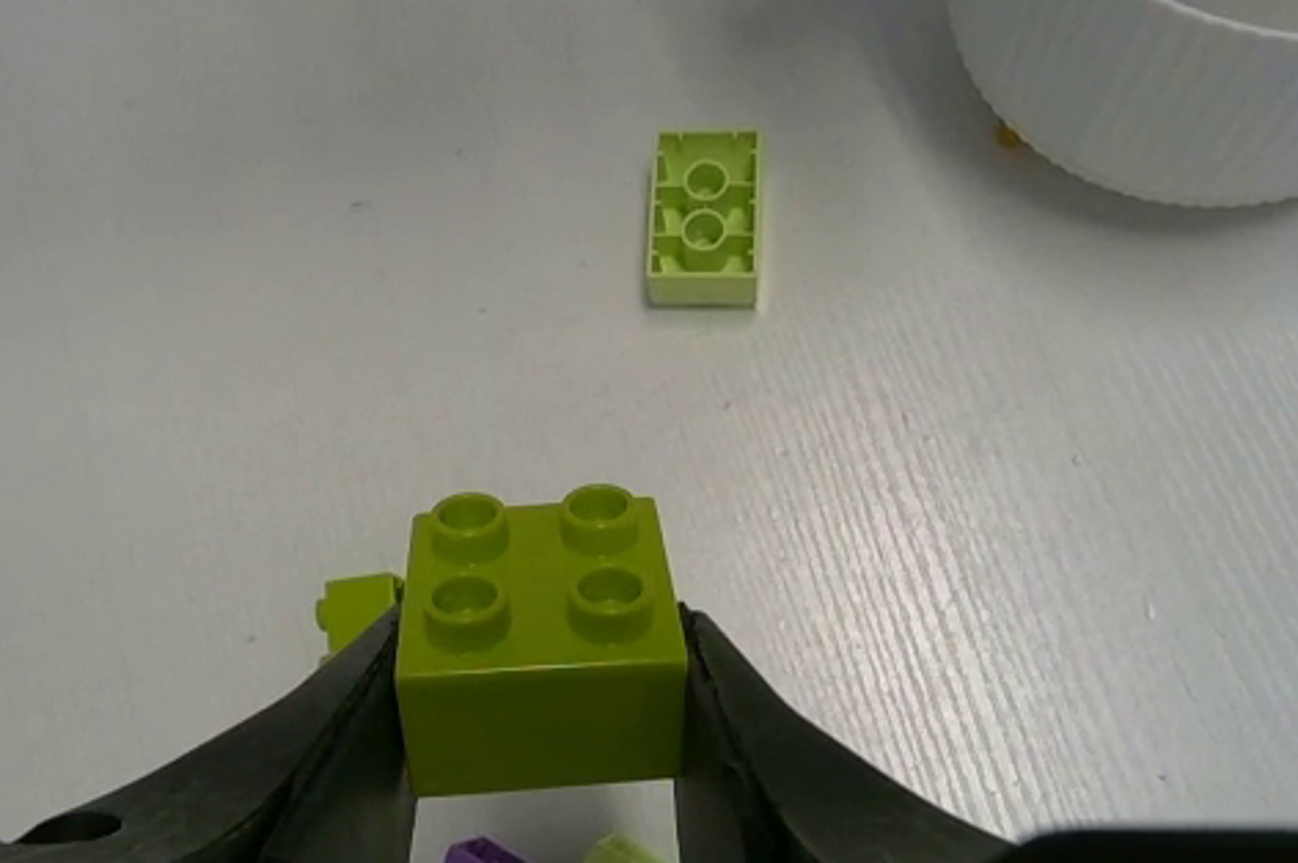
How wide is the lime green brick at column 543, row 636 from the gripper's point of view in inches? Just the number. 1.3
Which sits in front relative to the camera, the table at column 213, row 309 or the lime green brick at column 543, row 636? lime green brick
